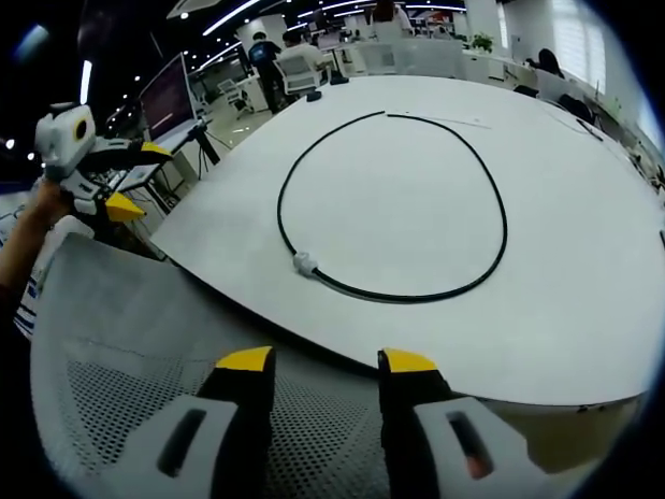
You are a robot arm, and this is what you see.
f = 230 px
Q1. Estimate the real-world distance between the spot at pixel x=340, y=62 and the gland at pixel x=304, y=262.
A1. 3.92 m

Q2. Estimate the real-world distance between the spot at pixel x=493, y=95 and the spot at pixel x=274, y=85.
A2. 3.33 m

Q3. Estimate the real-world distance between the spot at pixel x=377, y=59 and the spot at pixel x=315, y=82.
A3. 0.82 m

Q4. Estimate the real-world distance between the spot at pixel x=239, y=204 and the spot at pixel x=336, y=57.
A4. 3.59 m

